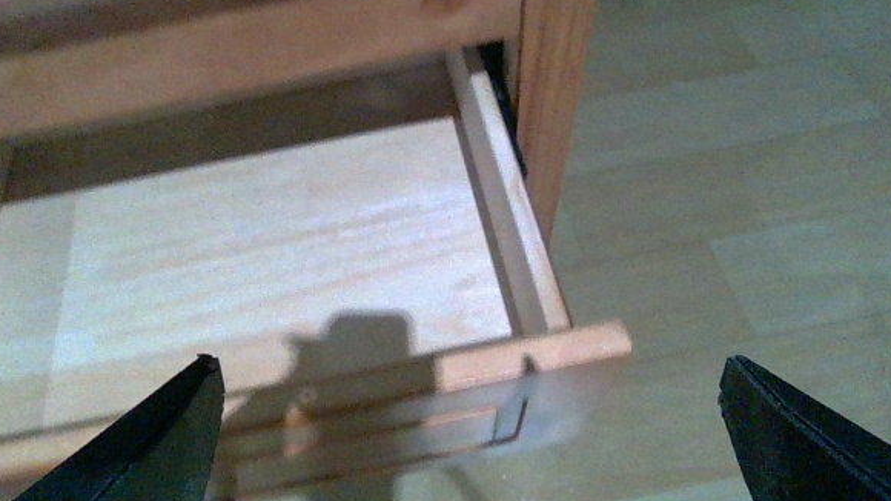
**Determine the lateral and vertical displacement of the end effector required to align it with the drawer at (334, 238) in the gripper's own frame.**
left: 6.3 centimetres / down: 12.7 centimetres

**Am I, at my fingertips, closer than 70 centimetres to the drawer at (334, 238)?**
yes

